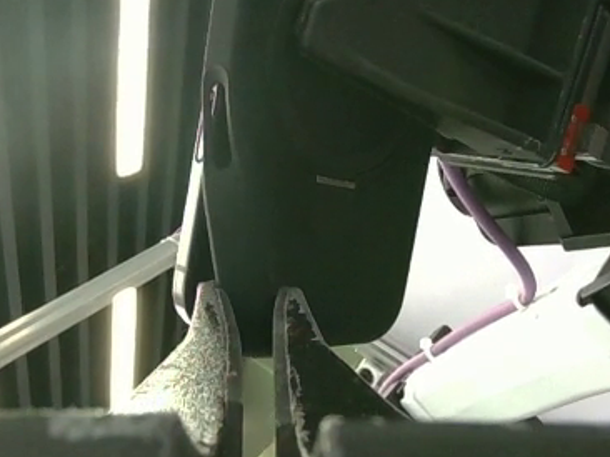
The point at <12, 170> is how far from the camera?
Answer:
2.089 m
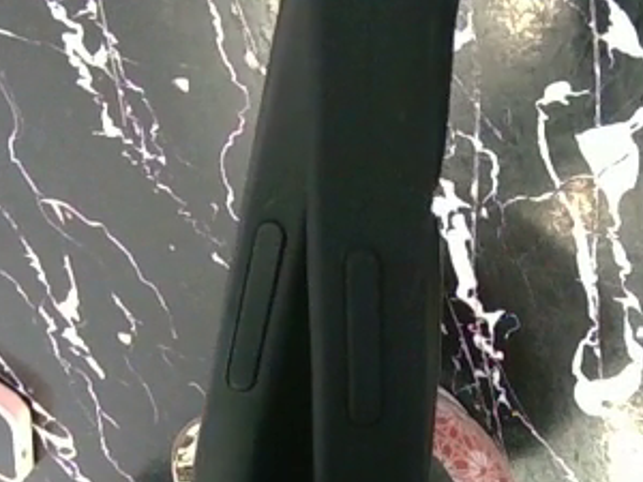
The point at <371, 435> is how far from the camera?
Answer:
0.084 m
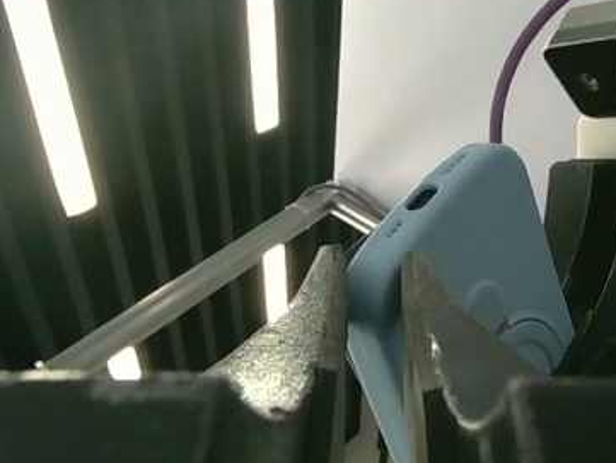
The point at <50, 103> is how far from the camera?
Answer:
1.901 m
